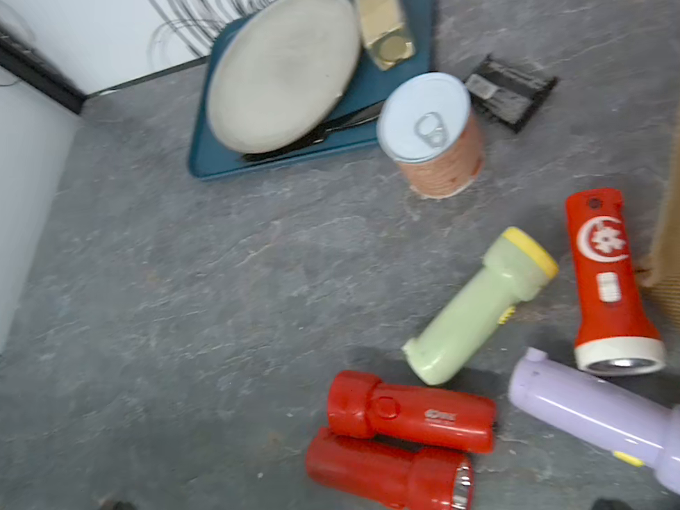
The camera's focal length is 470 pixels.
The small black packet @ [506, 92], length end to end? A rough figure will do. Answer in a sentence.
The longest measurement of the small black packet @ [506, 92] is around 66mm.

Planning a pinch grasp on the small black packet @ [506, 92]: how wide is it? A rough figure will do. Answer in a sentence.
The breadth of the small black packet @ [506, 92] is about 45mm.

Depth comparison between the red flashlight @ [423, 482] and the small black packet @ [506, 92]: which is farther? Answer in a sentence.
Of the red flashlight @ [423, 482] and the small black packet @ [506, 92], the more distant from the viewpoint is the small black packet.

